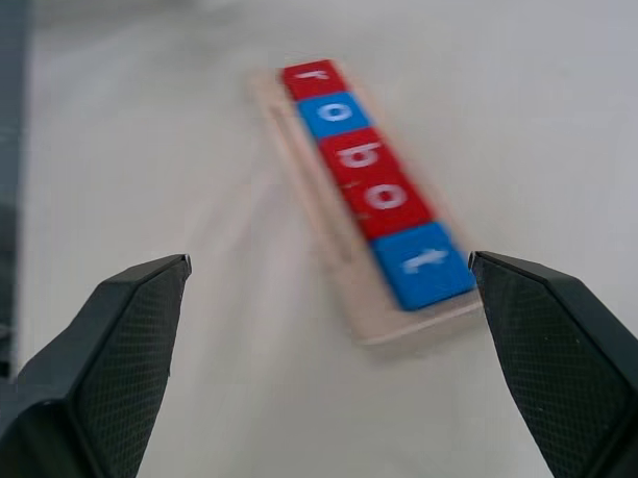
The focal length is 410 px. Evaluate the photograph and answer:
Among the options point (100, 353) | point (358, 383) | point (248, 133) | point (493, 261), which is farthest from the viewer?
point (248, 133)

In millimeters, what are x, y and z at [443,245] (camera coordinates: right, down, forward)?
(49, 2, 164)

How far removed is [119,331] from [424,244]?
125 millimetres

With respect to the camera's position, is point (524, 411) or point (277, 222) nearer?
point (524, 411)

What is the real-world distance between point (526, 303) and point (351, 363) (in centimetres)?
8.5

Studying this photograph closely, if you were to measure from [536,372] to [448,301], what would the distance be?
8.1 centimetres

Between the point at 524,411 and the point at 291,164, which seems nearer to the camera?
the point at 524,411

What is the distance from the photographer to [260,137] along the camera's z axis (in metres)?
0.21

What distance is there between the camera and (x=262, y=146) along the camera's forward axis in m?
0.21

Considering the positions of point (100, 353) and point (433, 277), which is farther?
point (433, 277)

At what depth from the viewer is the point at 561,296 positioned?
72 mm

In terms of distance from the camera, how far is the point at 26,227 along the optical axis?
7.46 inches

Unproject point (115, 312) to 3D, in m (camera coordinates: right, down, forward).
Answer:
(-0.033, 0.012, 0.066)

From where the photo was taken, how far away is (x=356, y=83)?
0.24 meters

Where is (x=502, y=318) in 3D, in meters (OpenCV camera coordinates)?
(0.040, 0.017, 0.091)

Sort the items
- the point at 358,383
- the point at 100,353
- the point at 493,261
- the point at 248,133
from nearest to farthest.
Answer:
the point at 100,353 → the point at 493,261 → the point at 358,383 → the point at 248,133

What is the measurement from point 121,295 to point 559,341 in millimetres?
76

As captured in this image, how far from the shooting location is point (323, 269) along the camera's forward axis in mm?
175

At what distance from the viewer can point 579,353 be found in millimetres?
66

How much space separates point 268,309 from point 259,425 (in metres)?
0.04

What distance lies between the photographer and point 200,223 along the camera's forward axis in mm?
187

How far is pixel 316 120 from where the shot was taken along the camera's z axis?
0.687ft

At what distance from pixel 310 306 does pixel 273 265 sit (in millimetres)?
25
